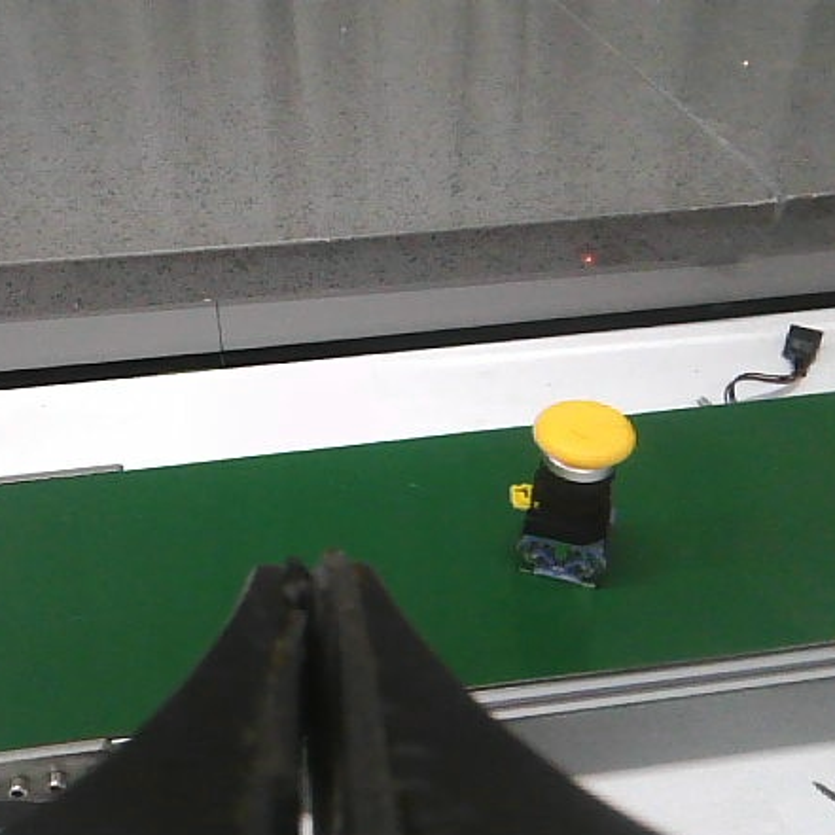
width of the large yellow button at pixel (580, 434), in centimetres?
3.8 centimetres.
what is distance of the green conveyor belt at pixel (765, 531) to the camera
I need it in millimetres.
414 millimetres.
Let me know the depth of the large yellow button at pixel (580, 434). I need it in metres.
0.371 metres.
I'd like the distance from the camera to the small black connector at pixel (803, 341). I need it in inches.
24.6 inches.
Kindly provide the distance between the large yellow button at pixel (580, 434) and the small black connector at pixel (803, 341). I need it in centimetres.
34.0 centimetres.
